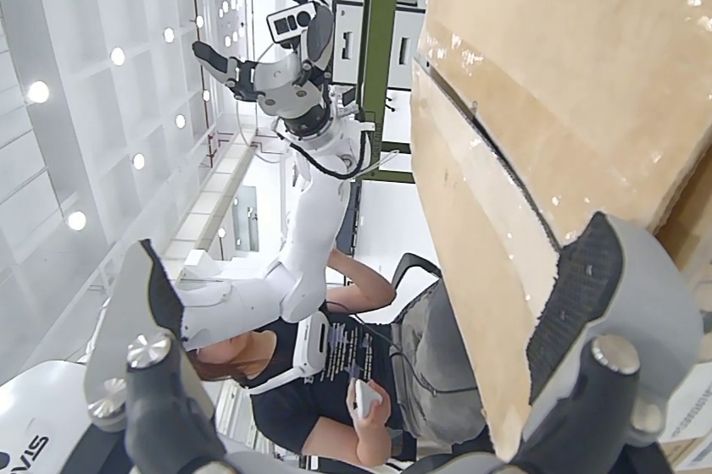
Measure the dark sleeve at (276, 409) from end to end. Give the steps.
True size: about 15.0 cm
Opposite edges: (253, 398), (313, 428)
Size in the image = sqrt((313 - 253)^2 + (428 - 398)^2) = 67 px
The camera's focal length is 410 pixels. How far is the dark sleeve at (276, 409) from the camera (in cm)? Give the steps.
Distance = focal length * true size / size in the image = 410 * 15.0 / 67 = 91.8 cm
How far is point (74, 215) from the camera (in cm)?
482.4
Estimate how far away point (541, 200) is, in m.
0.142
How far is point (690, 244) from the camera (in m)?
0.088
